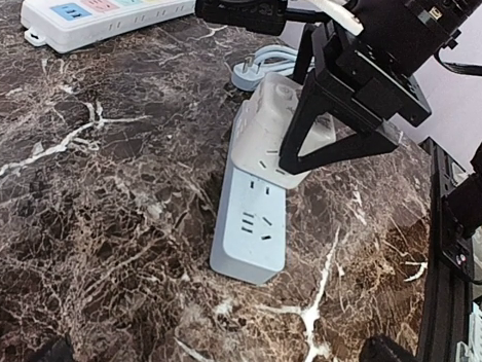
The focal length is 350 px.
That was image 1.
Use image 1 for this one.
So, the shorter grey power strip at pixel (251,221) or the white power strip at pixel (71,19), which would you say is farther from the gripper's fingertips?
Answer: white power strip
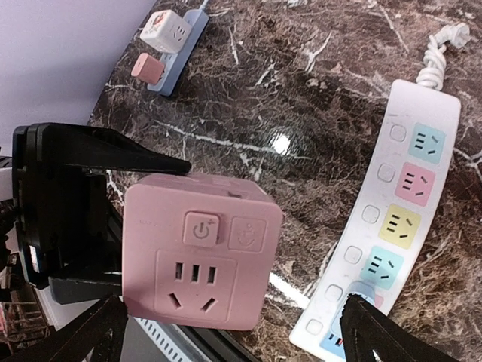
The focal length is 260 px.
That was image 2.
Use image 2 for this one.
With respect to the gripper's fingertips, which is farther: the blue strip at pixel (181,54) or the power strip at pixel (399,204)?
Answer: blue strip
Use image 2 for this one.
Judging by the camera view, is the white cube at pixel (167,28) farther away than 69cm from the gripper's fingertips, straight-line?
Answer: no
